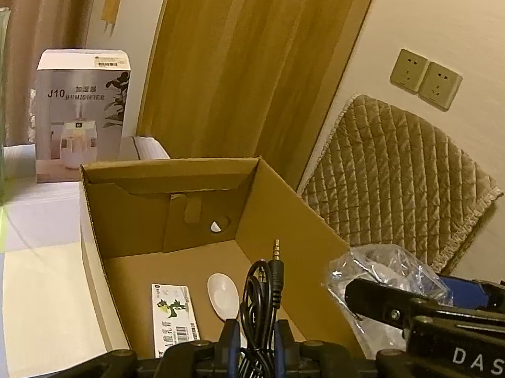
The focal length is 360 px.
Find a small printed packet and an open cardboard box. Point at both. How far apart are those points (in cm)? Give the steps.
Small printed packet: pixel (175, 314), depth ≈ 31.3 cm
Open cardboard box: pixel (170, 219), depth ≈ 40.4 cm
Difference across the image ≈ 9.6 cm
Depth difference = 40.4 - 31.3 = 9.1 cm
Distance = √(difference across the image² + depth difference²) = √(9.6² + 9.1²) = 13.2 cm
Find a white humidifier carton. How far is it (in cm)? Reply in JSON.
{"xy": [82, 113], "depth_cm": 42.9}
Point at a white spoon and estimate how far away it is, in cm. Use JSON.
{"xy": [224, 295], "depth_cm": 39.4}
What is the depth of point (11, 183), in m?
0.441
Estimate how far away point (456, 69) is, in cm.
60.2
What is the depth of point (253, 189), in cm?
43.6
